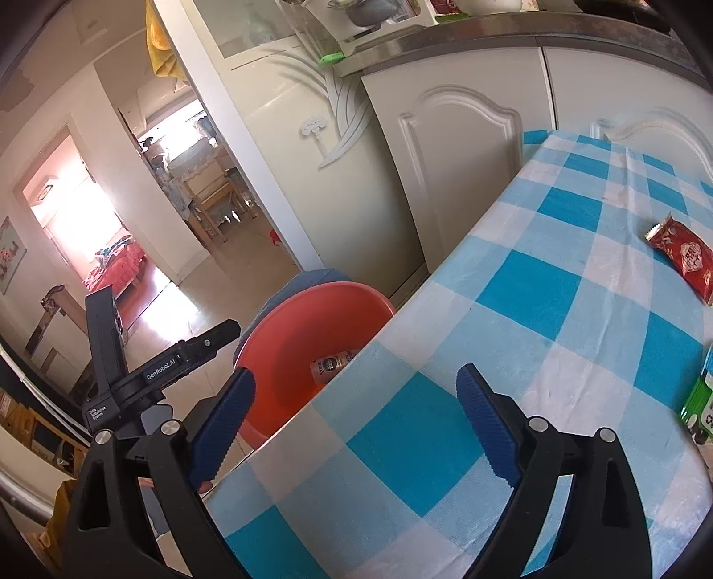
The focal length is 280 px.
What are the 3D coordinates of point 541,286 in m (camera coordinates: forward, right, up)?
(0.146, 0.115, 0.006)

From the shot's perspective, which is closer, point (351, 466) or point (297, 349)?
point (351, 466)

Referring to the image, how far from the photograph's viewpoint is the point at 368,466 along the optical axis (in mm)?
116

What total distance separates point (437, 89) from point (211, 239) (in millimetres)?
2491

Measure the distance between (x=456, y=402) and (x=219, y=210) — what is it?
106.27 inches

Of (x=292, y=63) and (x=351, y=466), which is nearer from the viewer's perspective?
(x=351, y=466)

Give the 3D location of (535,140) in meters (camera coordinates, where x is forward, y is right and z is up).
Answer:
(0.307, 0.272, 0.238)

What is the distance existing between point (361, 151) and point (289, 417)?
638 mm

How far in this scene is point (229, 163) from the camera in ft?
6.64

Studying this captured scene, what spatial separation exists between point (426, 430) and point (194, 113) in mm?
4907

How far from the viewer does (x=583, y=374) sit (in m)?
0.10

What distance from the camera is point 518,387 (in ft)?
0.38

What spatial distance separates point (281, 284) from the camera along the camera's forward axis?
1441 millimetres

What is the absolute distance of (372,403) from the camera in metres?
0.14

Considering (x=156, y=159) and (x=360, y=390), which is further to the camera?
(x=156, y=159)

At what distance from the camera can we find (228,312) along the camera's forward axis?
148.1 centimetres

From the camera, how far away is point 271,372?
0.36 meters
